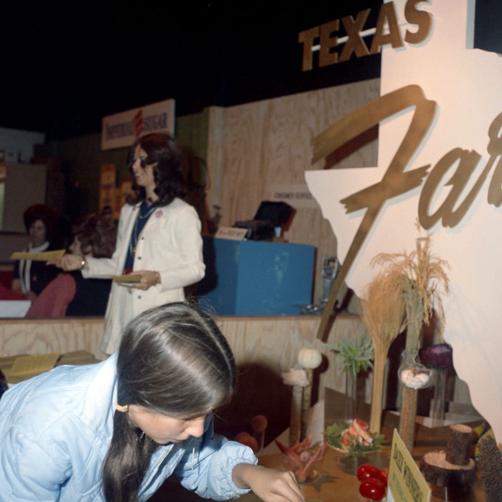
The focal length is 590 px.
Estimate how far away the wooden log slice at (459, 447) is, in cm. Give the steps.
Opposite edges: (462, 424), (457, 465)
True span: about 13.0 cm
Span in pixels = sqrt((462 - 457)^2 + (465 - 424)^2) = 41 px
Distance from the camera = focal length * true span / span in pixels = 590 * 13.0 / 41 = 187.1 cm
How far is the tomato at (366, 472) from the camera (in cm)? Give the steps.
Opposite edges: (356, 472), (379, 472)
True span: about 6.8 cm
Span in pixels = 379 - 356 = 23 px
Distance from the camera = focal length * true span / span in pixels = 590 * 6.8 / 23 = 174.4 cm
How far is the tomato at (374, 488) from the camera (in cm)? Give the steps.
Opposite edges: (359, 490), (386, 490)
True span: about 7.3 cm
Span in pixels = 386 - 359 = 27 px
Distance from the camera = focal length * true span / span in pixels = 590 * 7.3 / 27 = 159.5 cm
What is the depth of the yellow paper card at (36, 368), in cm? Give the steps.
Opposite edges: (5, 375), (60, 354)
True span: about 19.1 cm
Span in pixels = sqrt((60 - 5)^2 + (375 - 354)^2) = 59 px
Distance from the camera = focal length * true span / span in pixels = 590 * 19.1 / 59 = 191.0 cm
